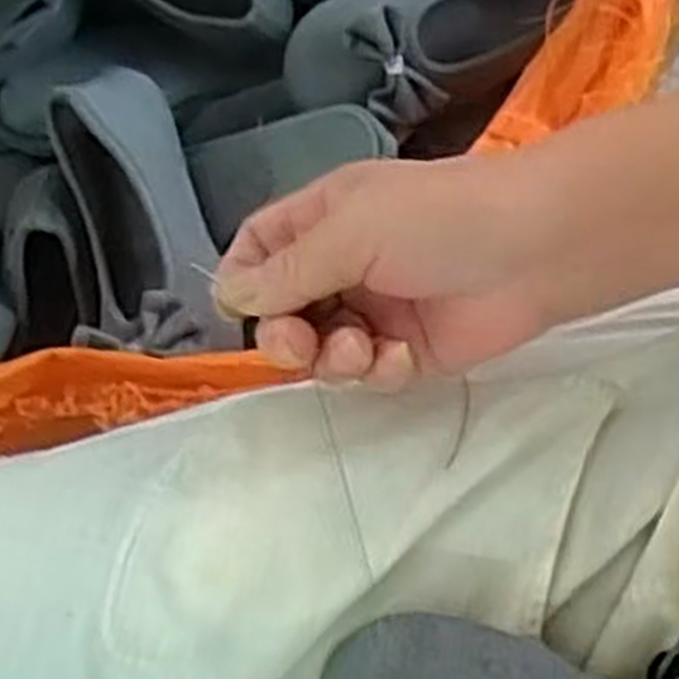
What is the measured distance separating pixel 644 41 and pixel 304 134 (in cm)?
20.8

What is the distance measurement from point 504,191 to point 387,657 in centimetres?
15.1

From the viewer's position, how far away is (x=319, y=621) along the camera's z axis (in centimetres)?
37.3

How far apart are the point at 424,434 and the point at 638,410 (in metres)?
0.08

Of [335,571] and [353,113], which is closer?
[335,571]

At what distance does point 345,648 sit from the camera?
0.38 m

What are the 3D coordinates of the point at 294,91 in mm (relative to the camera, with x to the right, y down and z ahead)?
(-28, -158, 710)

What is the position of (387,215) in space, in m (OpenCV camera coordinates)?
(0.015, -0.039, 0.352)

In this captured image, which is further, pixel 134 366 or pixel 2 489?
pixel 134 366

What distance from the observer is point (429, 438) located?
39.9cm

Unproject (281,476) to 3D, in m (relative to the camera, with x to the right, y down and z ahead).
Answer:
(-0.019, 0.047, 0.393)

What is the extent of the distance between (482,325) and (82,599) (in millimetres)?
158

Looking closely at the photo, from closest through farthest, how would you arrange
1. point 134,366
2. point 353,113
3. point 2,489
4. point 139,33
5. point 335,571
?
point 335,571
point 2,489
point 134,366
point 353,113
point 139,33

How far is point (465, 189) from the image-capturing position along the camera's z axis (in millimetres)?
352

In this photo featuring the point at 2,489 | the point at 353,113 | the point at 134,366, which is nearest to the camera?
the point at 2,489

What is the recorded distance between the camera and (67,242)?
69.2 cm

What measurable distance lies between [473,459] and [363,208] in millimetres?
99

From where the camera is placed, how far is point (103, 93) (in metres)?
0.69

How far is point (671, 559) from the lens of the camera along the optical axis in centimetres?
37.4

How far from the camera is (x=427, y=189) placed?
35.4 centimetres

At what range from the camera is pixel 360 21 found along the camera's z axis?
0.67 meters

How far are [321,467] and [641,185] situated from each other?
144mm
